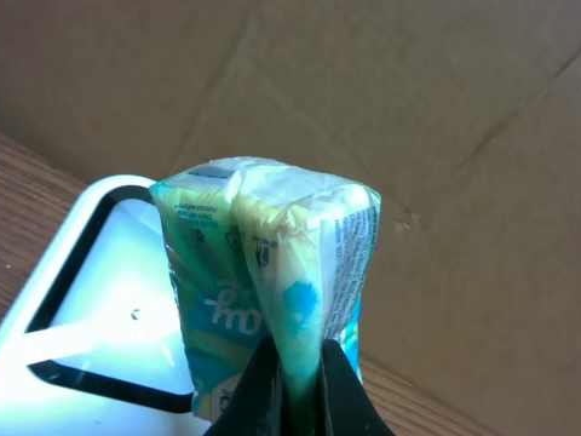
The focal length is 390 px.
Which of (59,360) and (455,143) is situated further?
(455,143)

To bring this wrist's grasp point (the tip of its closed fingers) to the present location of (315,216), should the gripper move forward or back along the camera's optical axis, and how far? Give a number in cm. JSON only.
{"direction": "back", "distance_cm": 1.8}

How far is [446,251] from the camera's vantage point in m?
0.25

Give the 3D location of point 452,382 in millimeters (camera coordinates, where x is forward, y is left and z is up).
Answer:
(315, -133, -135)

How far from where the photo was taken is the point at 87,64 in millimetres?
243

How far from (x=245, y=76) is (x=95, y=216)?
0.11m

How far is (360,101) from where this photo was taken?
0.22 meters

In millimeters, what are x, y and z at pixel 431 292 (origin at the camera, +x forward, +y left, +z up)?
(273, -100, -53)

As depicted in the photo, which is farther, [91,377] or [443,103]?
[443,103]

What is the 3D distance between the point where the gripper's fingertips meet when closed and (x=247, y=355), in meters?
0.02

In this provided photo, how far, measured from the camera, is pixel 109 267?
0.528 ft

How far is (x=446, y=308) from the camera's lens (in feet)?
0.91

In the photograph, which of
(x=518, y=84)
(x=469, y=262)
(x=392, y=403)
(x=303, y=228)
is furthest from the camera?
(x=392, y=403)

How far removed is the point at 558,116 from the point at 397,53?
0.09 metres

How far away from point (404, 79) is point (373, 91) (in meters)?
0.02

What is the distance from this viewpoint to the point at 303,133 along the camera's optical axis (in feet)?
0.77

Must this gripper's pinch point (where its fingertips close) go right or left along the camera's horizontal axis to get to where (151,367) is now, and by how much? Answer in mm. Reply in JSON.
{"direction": "left", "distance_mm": 58}

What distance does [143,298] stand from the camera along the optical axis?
0.533ft

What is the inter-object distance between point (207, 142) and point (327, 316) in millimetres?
190

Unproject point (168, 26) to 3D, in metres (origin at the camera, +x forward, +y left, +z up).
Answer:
(0.219, 0.067, 0.106)

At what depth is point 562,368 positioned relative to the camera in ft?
0.92

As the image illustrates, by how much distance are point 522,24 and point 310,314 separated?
184mm

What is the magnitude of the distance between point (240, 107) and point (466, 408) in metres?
0.31

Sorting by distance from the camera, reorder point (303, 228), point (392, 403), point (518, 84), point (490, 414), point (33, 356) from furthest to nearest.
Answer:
point (490, 414), point (392, 403), point (518, 84), point (33, 356), point (303, 228)

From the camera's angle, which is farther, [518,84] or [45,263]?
[518,84]

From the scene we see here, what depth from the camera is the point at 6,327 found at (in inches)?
5.47

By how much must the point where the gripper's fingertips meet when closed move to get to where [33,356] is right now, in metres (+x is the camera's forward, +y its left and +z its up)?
(0.043, 0.092, -0.013)
